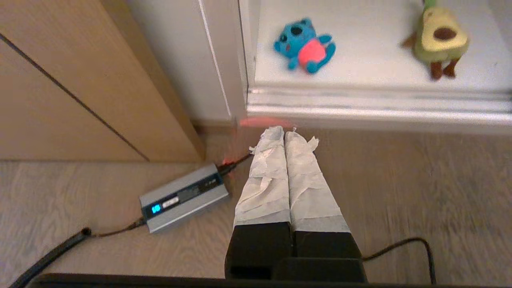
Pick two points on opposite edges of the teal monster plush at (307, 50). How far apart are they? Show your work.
Actual size ≈ 16.1 cm
Edges: (282, 30), (324, 64)
Size in the image = √((324 − 282)² + (64 − 30)²) = 54 px
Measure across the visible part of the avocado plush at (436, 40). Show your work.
Actual size ≈ 14.7 cm
Edges: (416, 31), (463, 53)
Size in the image = √((463 − 416)² + (53 − 31)²) = 52 px
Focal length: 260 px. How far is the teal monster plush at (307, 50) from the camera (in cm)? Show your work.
Distance = focal length × actual size / size in the image = 260 × 16.1 / 54 = 77.5 cm
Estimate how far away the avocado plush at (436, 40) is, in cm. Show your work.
Distance = focal length × actual size / size in the image = 260 × 14.7 / 52 = 73.5 cm
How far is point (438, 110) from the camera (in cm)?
73.6
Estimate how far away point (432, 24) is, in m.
0.75
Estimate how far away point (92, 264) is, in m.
0.68
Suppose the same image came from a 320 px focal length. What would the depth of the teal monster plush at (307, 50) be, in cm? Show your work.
Distance = focal length × actual size / size in the image = 320 × 16.1 / 54 = 95.4 cm
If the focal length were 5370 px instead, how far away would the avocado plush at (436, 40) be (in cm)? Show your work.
Distance = focal length × actual size / size in the image = 5370 × 14.7 / 52 = 1518.1 cm
